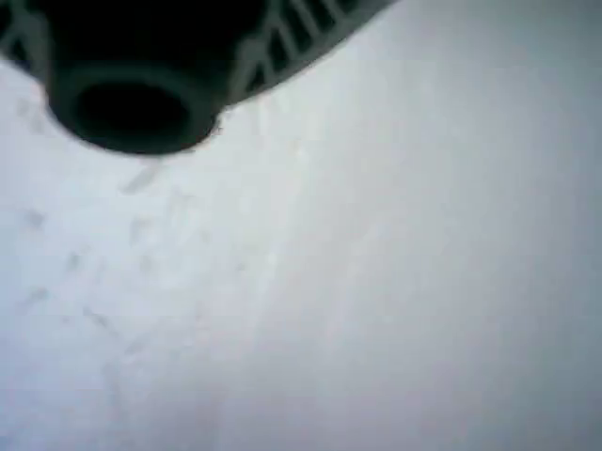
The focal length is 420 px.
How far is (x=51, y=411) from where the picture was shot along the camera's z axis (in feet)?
0.795

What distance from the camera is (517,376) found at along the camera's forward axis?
244 mm

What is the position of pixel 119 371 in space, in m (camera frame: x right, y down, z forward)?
(-0.106, 0.081, 0.236)

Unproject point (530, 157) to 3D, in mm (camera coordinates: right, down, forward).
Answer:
(106, -33, 206)

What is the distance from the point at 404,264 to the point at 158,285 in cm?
12.9

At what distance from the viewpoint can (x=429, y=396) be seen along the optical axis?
9.69 inches

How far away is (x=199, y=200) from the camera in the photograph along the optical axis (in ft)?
0.683

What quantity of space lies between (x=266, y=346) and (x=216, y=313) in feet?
0.109

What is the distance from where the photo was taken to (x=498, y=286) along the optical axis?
226 mm

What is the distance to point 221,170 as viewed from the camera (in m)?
0.204

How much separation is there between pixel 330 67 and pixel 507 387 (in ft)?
0.664

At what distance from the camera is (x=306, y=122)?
0.651ft

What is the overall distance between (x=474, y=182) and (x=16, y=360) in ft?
0.855

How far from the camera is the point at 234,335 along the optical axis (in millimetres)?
231
